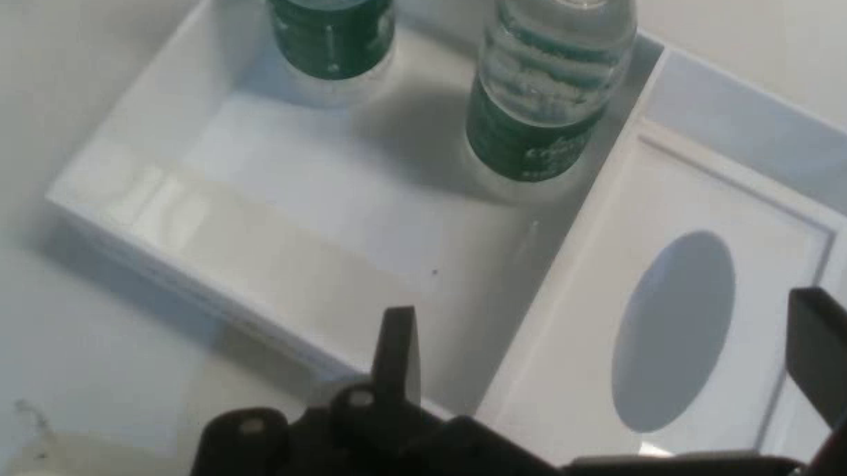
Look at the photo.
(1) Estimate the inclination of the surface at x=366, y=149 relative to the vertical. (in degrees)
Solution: 90°
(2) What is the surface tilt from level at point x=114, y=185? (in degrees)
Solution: 88°
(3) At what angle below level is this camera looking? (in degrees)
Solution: 71°
